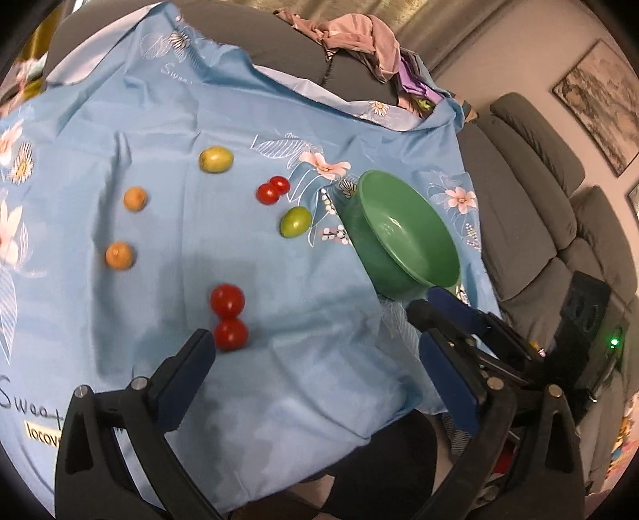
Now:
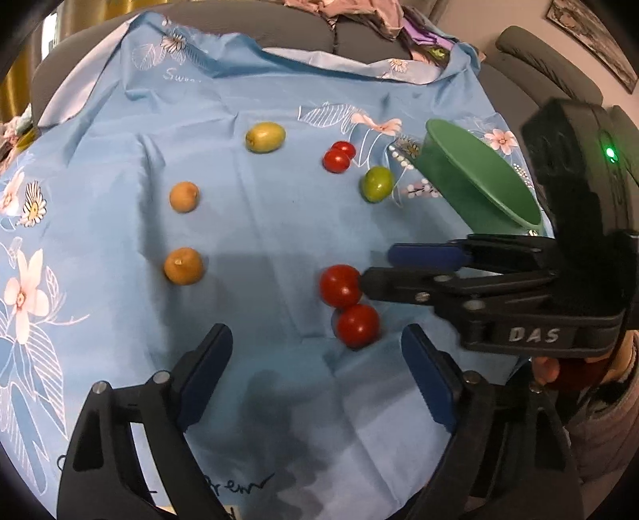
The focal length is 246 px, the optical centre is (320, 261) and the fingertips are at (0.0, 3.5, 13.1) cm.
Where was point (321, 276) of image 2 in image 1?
[213, 289]
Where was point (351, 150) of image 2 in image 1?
[285, 186]
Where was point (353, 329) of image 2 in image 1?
[224, 335]
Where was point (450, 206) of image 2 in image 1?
[356, 254]
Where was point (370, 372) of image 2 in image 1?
[224, 370]
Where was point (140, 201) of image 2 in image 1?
[101, 195]
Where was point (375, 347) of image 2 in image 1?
[239, 354]
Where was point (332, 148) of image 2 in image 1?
[269, 181]
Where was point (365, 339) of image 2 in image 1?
[232, 346]
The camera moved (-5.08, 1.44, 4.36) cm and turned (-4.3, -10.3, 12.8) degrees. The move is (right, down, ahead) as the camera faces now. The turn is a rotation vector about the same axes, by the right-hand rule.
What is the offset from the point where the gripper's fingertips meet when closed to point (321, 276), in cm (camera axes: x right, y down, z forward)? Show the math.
Same point in image 1: (213, 289)
Lens distortion: too large to triangulate
Depth ~ 16.9 cm
Right of the camera = (x - centre x) * depth / focal length = (321 - 320) * 16.9 / 246 = 0.1 cm
Down from the camera = (y - centre y) * depth / focal length = (276 - 261) * 16.9 / 246 = 1.0 cm
Offset = (right, down, depth) - fingertips = (0.1, 1.0, 16.9) - (0.0, 3.5, 13.1) = (0.1, -2.5, 3.8) cm
Between the fingers? no
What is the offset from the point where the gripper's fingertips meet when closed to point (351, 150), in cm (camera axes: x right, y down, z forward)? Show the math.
Same point in image 1: (285, 186)
Lens distortion: too large to triangulate
Depth ~ 27.1 cm
Right of the camera ~ 3.7 cm
Down from the camera ~ -13.3 cm
Offset = (right, down, depth) - fingertips = (3.7, -13.3, 27.1) - (0.0, 3.5, 13.1) = (3.7, -16.8, 14.0) cm
Between the fingers? no
